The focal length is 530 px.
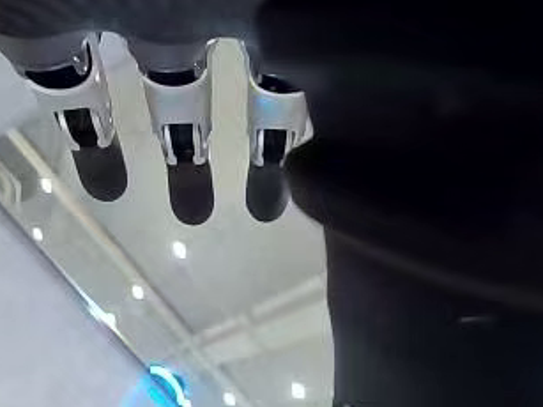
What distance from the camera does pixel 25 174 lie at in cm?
51.2

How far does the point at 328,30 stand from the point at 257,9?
0.011 metres

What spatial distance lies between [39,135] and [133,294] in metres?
0.176

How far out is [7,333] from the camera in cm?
44.7

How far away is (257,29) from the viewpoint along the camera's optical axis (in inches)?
2.65

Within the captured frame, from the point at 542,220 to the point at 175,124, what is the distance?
13.5 centimetres

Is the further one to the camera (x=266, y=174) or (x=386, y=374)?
(x=266, y=174)

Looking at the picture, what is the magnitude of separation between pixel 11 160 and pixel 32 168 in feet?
0.062

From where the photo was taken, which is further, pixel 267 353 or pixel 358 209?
pixel 267 353

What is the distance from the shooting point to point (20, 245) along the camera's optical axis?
0.483 m

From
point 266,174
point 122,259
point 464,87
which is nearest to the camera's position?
point 464,87

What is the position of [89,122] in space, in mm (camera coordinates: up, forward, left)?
(23, 166, 54)

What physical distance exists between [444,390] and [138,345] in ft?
1.503

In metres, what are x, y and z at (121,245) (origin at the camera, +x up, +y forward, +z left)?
(-0.042, 0.520, 0.145)

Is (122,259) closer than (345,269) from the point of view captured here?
No

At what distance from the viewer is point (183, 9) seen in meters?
0.076

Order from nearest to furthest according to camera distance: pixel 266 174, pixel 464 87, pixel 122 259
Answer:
1. pixel 464 87
2. pixel 266 174
3. pixel 122 259

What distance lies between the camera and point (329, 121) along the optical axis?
0.064 metres

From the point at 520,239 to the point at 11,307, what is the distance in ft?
1.578

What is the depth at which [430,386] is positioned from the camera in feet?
0.219

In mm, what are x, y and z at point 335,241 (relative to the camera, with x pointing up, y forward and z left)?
(-5, 66, -8)

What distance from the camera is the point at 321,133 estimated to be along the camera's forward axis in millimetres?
66

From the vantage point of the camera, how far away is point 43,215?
1.648 ft
